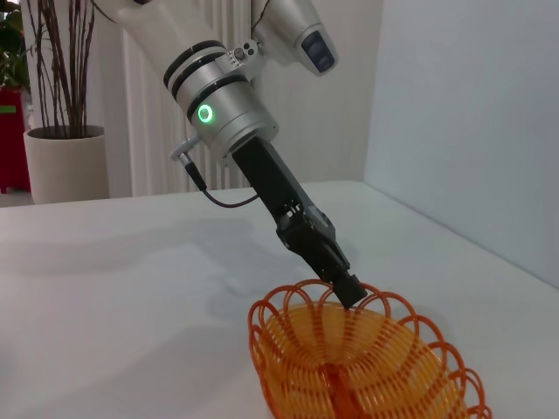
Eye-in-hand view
Is the spot at (345, 140) or the basket @ (288, 323) the nearer one?
=> The basket @ (288, 323)
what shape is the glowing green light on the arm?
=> a round ring
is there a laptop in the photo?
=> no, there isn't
Out of the spot at (392, 266) and the spot at (336, 83), which one is the farther away?
=> The spot at (336, 83)
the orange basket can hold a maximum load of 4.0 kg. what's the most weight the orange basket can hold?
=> the orange basket can hold up to 4.0 kg.
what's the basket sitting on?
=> a white tabletop
How far does the camera sit from the spot at (347, 369) (meters)?
=> About 0.358 m
Let me know the depth of the white plant pot @ (65, 161). Use meters.
=> About 2.085 m
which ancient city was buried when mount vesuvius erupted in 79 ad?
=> pompeii was buried by the eruption, along with nearby towns like herculaneum.
